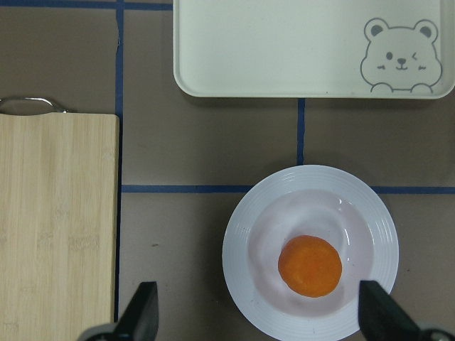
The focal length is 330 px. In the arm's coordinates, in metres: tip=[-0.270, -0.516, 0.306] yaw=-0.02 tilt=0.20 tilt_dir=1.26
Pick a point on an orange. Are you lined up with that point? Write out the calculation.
Orange: at (308, 261)
Where the gripper would land: (229, 233)
Error right in the picture: about 0.092 m
Error up in the picture: about -0.031 m
Picture right, in the arm's axes = (cos(yaw), sin(yaw)) = (cos(-0.02), sin(-0.02)) = (1.000, -0.020)
Picture up, in the arm's axes = (-sin(yaw), cos(yaw)) = (0.020, 1.000)
Move = error right * picture right + error up * picture up = 0.092 * (1.000, -0.020) + (-0.031) * (0.020, 1.000) = (0.091, -0.033) m
Target = tip + move = (-0.270, -0.516) + (0.091, -0.033) = (-0.179, -0.549) m
Length of the move = sqrt(0.091^2 + (-0.033)^2) = 0.097 m
Lined up (within 0.02 m)? 0.097 >= 0.02, so no
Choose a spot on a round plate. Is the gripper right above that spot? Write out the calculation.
Round plate: at (321, 202)
Where the gripper would land: (229, 233)
Error right in the picture: about 0.126 m
Error up in the picture: about 0.038 m
Picture right, in the arm's axes = (cos(yaw), sin(yaw)) = (cos(-0.02), sin(-0.02)) = (1.000, -0.020)
Picture up, in the arm's axes = (-sin(yaw), cos(yaw)) = (0.020, 1.000)
Move = error right * picture right + error up * picture up = 0.126 * (1.000, -0.020) + 0.038 * (0.020, 1.000) = (0.127, 0.035) m
Target = tip + move = (-0.270, -0.516) + (0.127, 0.035) = (-0.143, -0.481) m
Length of the move = sqrt(0.127^2 + 0.035^2) = 0.132 m
Lined up (within 0.02 m)? 0.132 >= 0.02, so no
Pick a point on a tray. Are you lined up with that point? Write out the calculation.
Tray: at (367, 49)
Where the gripper would land: (229, 233)
Error right in the picture: about 0.207 m
Error up in the picture: about 0.258 m
Picture right, in the arm's axes = (cos(yaw), sin(yaw)) = (cos(-0.02), sin(-0.02)) = (1.000, -0.020)
Picture up, in the arm's axes = (-sin(yaw), cos(yaw)) = (0.020, 1.000)
Move = error right * picture right + error up * picture up = 0.207 * (1.000, -0.020) + 0.258 * (0.020, 1.000) = (0.212, 0.254) m
Target = tip + move = (-0.270, -0.516) + (0.212, 0.254) = (-0.058, -0.262) m
Length of the move = sqrt(0.212^2 + 0.254^2) = 0.331 m
Lined up (within 0.02 m)? 0.331 >= 0.02, so no
